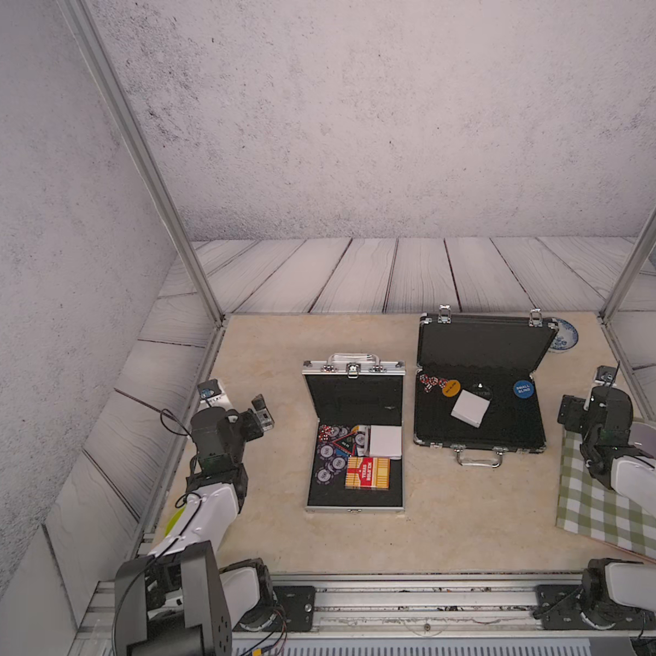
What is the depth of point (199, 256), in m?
1.113
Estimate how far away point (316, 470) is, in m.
0.900
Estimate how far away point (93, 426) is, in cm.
75.5
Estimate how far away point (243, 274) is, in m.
1.165
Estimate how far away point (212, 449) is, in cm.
66.3
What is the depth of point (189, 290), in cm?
113.2
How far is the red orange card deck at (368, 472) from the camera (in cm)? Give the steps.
Endpoints: (345, 472), (390, 472)
Actual size ≈ 9.4 cm
Size in the image = 390 − 345 = 45 px
Focal length ≈ 410 px
Depth = focal length × actual size ÷ size in the image = 410 × 9.4 ÷ 45 = 85.6 cm
